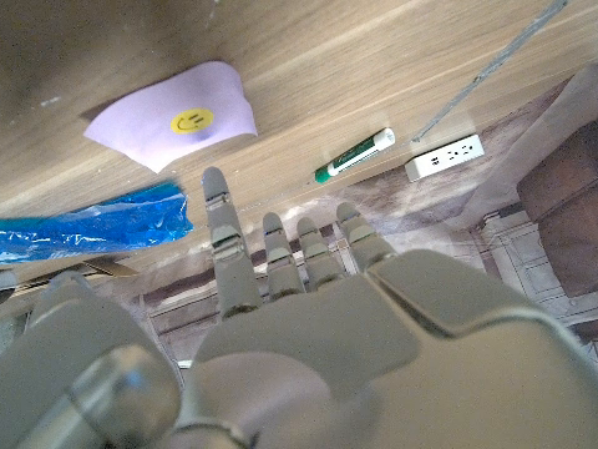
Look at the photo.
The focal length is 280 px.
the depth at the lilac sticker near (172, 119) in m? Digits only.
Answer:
0.138
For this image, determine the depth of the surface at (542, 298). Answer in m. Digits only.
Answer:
0.673
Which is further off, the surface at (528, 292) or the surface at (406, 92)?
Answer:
surface at (528, 292)
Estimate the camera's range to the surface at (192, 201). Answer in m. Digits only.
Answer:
0.312
